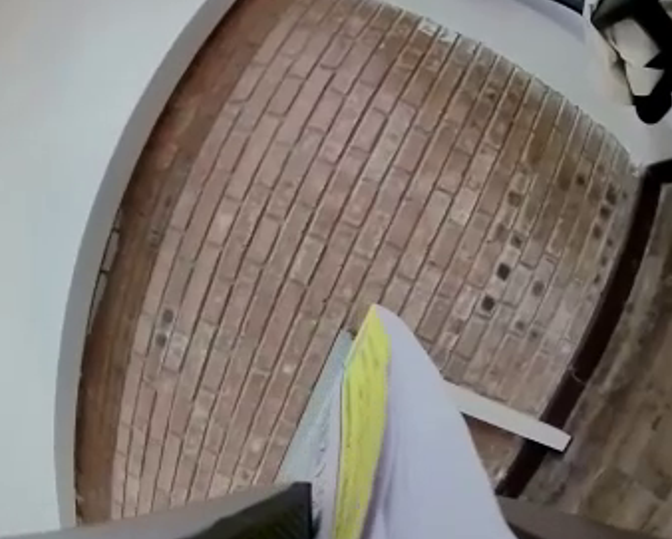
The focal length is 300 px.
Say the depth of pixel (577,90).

About 0.665 m.

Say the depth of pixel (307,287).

About 0.726 m.

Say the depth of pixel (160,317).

About 0.739 m.

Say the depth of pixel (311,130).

About 0.741 m.

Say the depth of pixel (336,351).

About 0.711 m.

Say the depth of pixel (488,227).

About 0.713 m.

